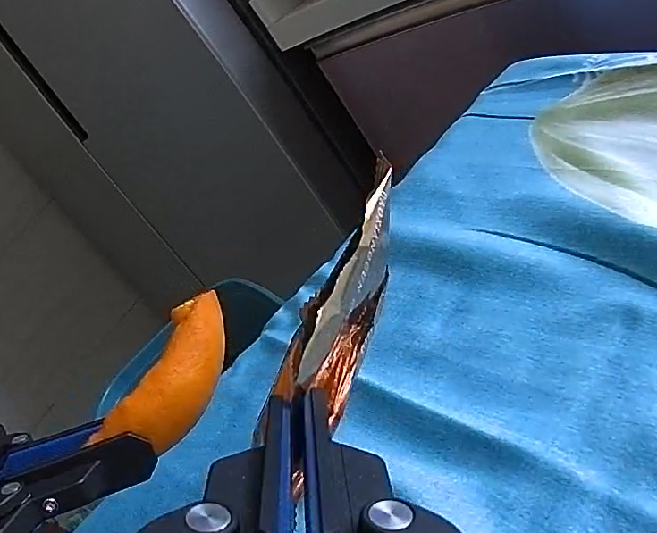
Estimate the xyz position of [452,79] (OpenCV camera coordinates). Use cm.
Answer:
(14.9, -22.0, 61.3)

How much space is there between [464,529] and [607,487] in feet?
0.151

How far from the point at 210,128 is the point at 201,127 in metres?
0.017

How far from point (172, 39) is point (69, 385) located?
1106mm

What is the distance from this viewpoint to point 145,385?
179mm

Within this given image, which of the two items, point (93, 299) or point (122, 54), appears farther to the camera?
point (93, 299)

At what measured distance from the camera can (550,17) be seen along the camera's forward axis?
48.6cm

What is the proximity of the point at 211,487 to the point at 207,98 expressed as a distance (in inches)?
27.82

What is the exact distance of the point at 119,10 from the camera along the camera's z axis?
665mm

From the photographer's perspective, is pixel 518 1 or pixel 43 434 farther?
pixel 43 434

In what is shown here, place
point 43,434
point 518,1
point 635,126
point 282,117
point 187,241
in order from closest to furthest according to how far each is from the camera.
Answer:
point 635,126 → point 518,1 → point 282,117 → point 187,241 → point 43,434

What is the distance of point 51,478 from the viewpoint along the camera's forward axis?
0.488ft

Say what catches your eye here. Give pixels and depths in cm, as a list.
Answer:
- wrapper (346, 309): 13.4 cm
- peel (179, 372): 18.1 cm

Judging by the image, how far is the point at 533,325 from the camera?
20.3cm

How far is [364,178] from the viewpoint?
2.695ft

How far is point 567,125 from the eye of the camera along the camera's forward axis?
0.934 feet

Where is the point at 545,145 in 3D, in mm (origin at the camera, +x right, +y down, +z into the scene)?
(122, -68, 285)

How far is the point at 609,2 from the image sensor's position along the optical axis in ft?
1.435
